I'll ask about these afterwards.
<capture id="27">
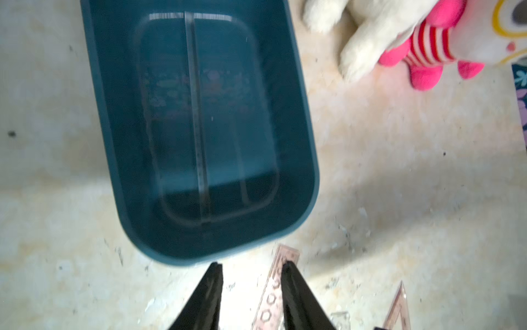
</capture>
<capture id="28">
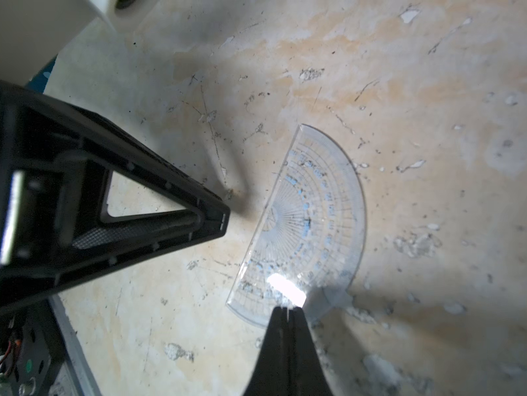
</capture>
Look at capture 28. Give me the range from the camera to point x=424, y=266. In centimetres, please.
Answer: The camera is 8.3 cm from point x=424, y=266.
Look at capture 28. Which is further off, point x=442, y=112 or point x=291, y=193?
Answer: It's point x=291, y=193.
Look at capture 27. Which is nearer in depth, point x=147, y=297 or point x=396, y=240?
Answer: Going with point x=147, y=297.
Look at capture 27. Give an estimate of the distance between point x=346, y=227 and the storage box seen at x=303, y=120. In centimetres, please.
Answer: Looks like 17.1 cm.
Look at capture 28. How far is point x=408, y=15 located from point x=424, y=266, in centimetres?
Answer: I'd say 10.9 cm.
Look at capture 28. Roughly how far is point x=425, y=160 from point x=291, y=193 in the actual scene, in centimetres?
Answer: Approximately 6.3 cm.
